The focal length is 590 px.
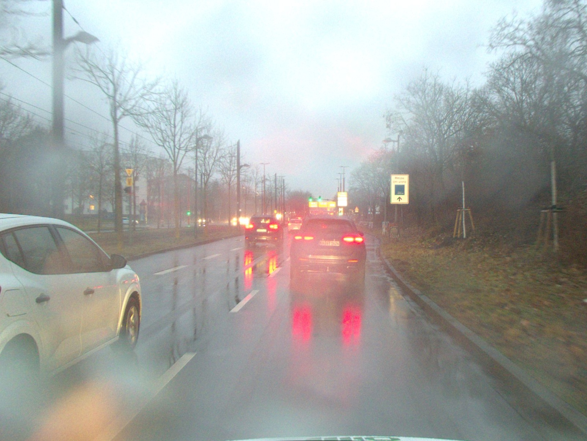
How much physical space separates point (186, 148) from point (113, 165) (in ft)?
19.5

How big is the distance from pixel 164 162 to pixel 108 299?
2329 cm

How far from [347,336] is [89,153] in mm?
18567

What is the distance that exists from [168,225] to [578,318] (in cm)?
2271

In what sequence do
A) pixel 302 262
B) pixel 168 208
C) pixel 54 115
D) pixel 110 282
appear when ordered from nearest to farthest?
pixel 110 282 → pixel 302 262 → pixel 54 115 → pixel 168 208

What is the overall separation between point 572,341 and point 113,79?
19519 mm

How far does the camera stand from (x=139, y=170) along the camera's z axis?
2832 centimetres

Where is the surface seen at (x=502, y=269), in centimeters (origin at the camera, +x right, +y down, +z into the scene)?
(504, 113, 1404)

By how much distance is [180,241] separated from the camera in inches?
1176

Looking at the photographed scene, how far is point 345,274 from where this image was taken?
1360 centimetres

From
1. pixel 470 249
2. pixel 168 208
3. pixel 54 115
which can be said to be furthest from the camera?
pixel 168 208

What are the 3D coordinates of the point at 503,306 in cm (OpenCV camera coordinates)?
(350, 137, 973)

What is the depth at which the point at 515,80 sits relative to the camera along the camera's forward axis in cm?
1527

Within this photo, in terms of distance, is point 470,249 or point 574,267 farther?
point 470,249

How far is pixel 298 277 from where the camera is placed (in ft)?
44.5

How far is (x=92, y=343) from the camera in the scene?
536 centimetres

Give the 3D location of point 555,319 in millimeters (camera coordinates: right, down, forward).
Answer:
(3805, 1374, 8443)

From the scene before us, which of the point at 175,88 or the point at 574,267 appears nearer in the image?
the point at 574,267

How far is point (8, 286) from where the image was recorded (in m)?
4.04

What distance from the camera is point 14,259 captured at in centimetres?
423

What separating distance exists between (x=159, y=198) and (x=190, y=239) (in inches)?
258

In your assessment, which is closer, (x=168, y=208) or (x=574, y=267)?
(x=574, y=267)

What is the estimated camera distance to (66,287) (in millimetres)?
5030
